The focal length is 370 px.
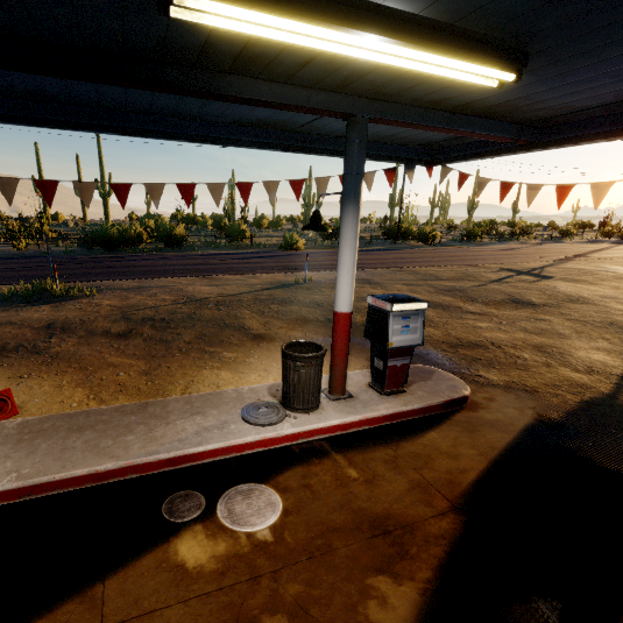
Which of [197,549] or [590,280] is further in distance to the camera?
[590,280]

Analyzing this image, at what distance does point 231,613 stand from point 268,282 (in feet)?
40.4

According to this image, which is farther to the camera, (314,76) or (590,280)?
(590,280)

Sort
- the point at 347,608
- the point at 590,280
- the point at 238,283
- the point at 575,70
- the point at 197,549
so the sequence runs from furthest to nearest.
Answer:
the point at 590,280, the point at 238,283, the point at 575,70, the point at 197,549, the point at 347,608

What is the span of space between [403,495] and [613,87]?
495 centimetres

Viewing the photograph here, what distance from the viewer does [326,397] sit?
5769mm

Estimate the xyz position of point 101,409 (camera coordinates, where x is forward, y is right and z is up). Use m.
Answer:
(5.02, -2.97, -1.40)

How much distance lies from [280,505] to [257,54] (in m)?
4.42

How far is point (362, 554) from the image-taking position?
3.25 meters

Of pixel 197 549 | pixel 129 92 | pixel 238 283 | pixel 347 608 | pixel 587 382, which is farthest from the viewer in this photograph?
pixel 238 283

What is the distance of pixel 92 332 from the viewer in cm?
832

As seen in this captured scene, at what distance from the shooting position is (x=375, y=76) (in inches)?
162

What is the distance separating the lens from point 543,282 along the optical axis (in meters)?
16.7

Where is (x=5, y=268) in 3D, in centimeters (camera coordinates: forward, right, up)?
(1516, -1297, 178)

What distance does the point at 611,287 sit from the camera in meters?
16.4

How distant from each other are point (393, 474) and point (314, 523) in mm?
1245

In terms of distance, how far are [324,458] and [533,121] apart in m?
5.59

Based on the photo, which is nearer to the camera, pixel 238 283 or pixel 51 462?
pixel 51 462

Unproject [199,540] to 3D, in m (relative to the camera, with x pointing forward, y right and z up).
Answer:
(3.26, -1.04, -2.13)

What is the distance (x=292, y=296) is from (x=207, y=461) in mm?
8376

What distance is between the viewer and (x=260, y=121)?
242 inches

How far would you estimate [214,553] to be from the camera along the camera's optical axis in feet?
10.3

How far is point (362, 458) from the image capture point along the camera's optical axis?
4.64 metres
